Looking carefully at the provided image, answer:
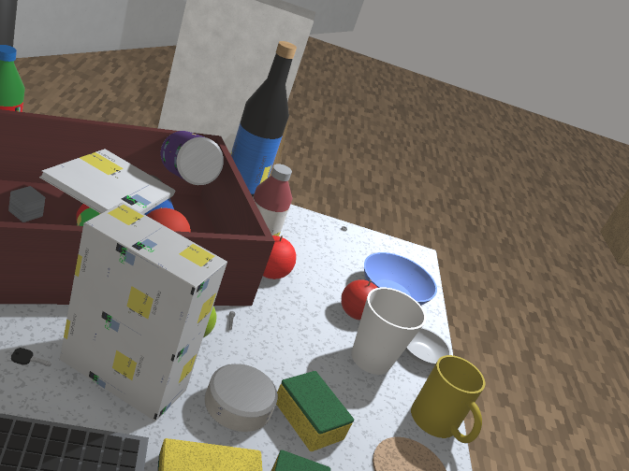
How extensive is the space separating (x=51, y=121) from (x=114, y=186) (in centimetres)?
17.6

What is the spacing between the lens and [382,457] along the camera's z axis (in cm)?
86.6

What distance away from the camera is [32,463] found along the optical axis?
68.7cm

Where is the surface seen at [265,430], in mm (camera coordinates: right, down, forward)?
(-60, 236, 845)

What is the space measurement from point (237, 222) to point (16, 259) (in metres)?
0.340

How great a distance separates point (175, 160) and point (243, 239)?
0.195m

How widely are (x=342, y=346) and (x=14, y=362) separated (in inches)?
17.65

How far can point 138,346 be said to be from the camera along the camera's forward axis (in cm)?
76.3

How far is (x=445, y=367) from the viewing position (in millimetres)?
951

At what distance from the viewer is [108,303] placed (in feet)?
2.483

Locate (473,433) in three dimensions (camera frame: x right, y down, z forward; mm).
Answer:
(199, 248, 885)

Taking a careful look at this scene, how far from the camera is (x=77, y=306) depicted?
77.9 cm

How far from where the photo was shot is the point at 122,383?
798 mm

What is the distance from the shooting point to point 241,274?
3.236 feet

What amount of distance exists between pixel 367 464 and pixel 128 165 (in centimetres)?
56.7

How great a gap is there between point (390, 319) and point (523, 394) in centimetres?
173.0

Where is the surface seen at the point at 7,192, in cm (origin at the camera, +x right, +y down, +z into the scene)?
(-47.2, -6.7, 106.2)

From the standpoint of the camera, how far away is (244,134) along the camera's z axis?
1.170 meters
